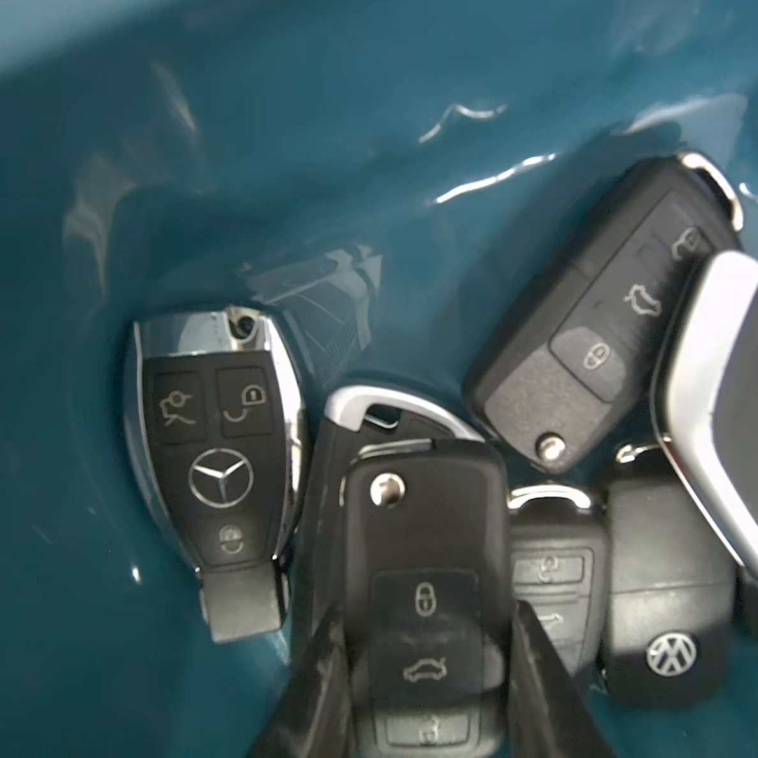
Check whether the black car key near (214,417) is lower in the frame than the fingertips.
No.
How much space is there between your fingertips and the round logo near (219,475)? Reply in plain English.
The Euclidean distance from the gripper fingertips to the round logo near (219,475) is 5.2 centimeters.
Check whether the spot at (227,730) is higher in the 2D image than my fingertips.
No.
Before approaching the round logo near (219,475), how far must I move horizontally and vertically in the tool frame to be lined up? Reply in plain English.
To center the round logo near (219,475) on the tool axis, the gripper moves 4.1 centimeters left and 3.1 centimeters up.
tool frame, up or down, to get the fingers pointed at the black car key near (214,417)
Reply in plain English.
For pointing at the black car key near (214,417), the required vertical shift in the gripper's own frame is up.
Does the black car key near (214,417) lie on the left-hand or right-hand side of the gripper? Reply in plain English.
With the gripper as reference, the black car key near (214,417) sits to the left.
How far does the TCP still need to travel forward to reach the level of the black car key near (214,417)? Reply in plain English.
The forward distance from the fingertips along the gripper's axis to the black car key near (214,417) is 1.1 centimeters.
